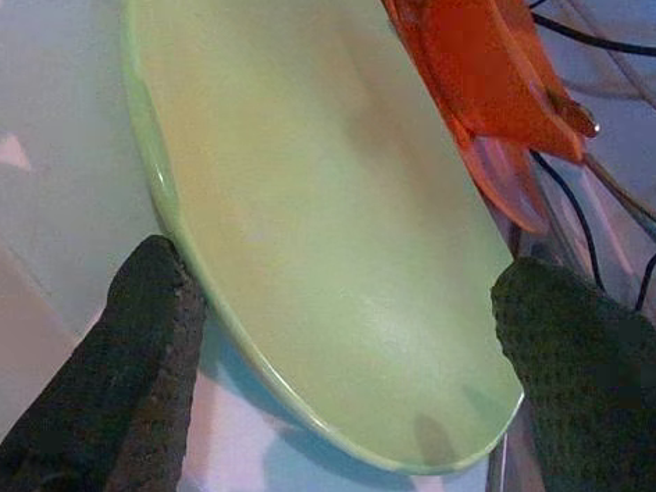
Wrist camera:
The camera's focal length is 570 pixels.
1. Is the point at x=124, y=441 set back farther from the camera than the point at x=431, y=385?
No
2. Would you say the point at x=381, y=271 is behind the point at x=134, y=82, depth-wise, from the camera's view?
Yes
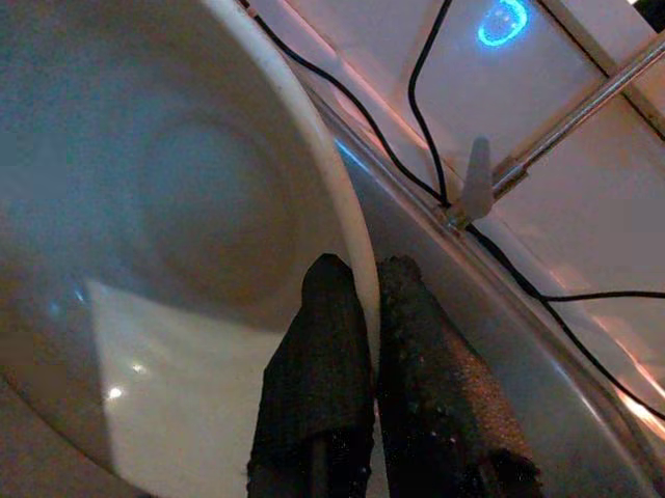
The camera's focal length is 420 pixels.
3. Is the point at x=186, y=189 set back farther from the camera than the point at x=320, y=275?
Yes
4. Would you say the point at x=455, y=212 is behind the point at x=32, y=49, depth-wise, from the camera's view?
Yes
